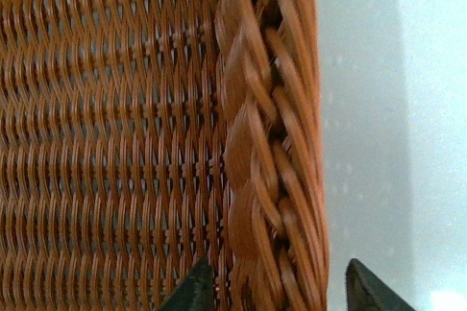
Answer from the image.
Identify whether the brown basket @ (121,85) is left or right of the gripper in the image.
Answer: left
How much more must the gripper move forward for its fingers to be level with the brown basket @ (121,85) (m)? A rough figure will do. Leave out the unit.
Answer: 0.07
